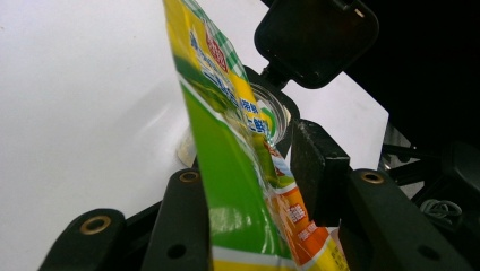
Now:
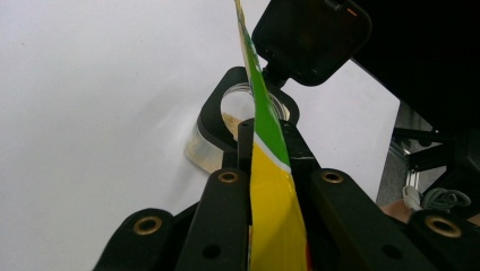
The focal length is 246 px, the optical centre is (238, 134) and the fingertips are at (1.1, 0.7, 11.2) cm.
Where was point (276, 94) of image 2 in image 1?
[277, 95]
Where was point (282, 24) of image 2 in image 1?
[287, 23]
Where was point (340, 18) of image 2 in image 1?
[347, 18]
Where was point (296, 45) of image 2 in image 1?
[299, 46]
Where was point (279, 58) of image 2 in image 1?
[281, 58]
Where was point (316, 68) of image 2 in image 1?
[318, 70]
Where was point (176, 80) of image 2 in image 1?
[170, 78]
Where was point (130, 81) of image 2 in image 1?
[121, 76]
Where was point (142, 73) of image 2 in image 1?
[134, 69]
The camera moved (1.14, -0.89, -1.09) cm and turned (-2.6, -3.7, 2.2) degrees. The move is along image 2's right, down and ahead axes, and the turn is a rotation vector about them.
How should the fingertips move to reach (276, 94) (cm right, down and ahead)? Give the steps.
In image 1: (277, 95)
Lens distortion: small
With the camera's turn undone = (277, 95) rotated by (2.6, 3.7, -2.2) degrees = (292, 81)
Disparity in x = 292 - 276 = 16 px
Pixels from centre = 292 - 238 = 54 px
Depth = (focal length * move right - pixels from centre * move ahead) / disparity = (246 * 1.14 - 54 * (-1.09)) / 16 = (280.44 - (-58.86)) / 16 = 339.3 / 16 = 21.2 cm
Right of the camera = (x - centre x) * depth / focal length = (276 - 238) * 21.2 / 246 = 3.3 cm
Down from the camera = (y - centre y) * depth / focal length = (94 - 134) * 21.2 / 246 = -3.4 cm
Offset = (right, down, depth) - fingertips = (3.3, -3.4, 21.2) - (1.1, 0.7, 11.2) = (2.2, -4.1, 10.0) cm
Is that point where the fingertips would close? no
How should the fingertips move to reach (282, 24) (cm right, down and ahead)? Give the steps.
In image 1: (287, 23)
Lens distortion: small
With the camera's turn undone = (287, 23) rotated by (2.6, 3.7, -2.2) degrees = (300, 5)
Disparity in y = 5 - 24 = -19 px
Pixels from centre = 5 - 134 = -129 px
Depth = (focal length * move down - pixels from centre * move ahead) / disparity = (246 * (-0.89) - (-129) * (-1.09)) / (-19) = (-218.94 - 140.61) / (-19) = -359.55 / (-19) = 18.9 cm
Right of the camera ~ 3.4 cm
Down from the camera ~ -8.6 cm
Offset = (right, down, depth) - fingertips = (3.4, -8.6, 18.9) - (1.1, 0.7, 11.2) = (2.3, -9.3, 7.7) cm
Is that point where the fingertips would close? no
